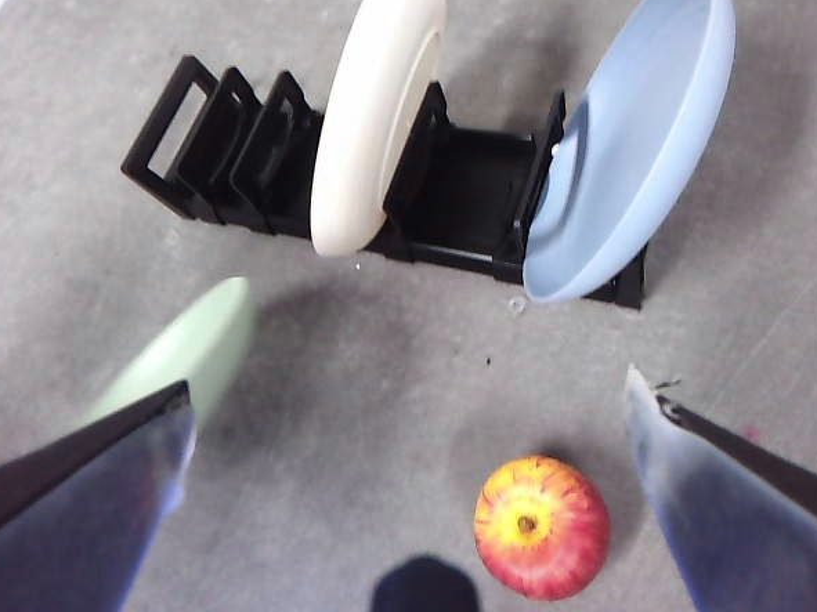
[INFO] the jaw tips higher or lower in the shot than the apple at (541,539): Higher
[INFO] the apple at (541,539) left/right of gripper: Right
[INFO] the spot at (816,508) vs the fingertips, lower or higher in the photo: Lower
